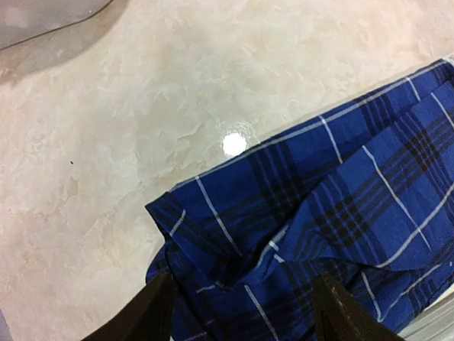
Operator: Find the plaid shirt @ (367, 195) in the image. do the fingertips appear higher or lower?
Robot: Lower.
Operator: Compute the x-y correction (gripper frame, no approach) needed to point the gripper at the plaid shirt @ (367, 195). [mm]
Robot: Right: 102 mm, down: 26 mm.
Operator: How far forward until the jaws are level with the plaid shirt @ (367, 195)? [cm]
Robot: ~10.1 cm.
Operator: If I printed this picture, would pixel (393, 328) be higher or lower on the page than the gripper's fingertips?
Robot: Lower.
